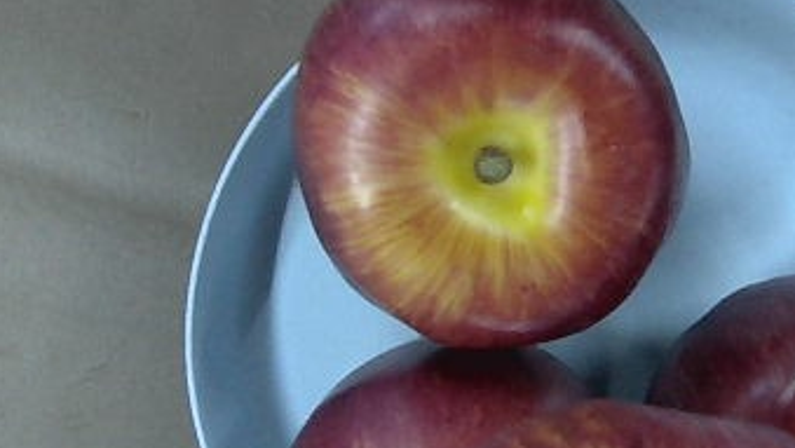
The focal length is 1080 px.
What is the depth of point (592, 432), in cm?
13.8
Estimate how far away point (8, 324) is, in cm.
26.2
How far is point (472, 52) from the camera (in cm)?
18.7
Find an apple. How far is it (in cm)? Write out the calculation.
Location: (493, 148)
Endpoints: (296, 144), (685, 144)
Size in pixels = 685 - 296 = 389 px
Real size ~ 7.1 cm
Distance = focal length * real size / size in pixels = 1080 * 7.1 / 389 = 19.7 cm
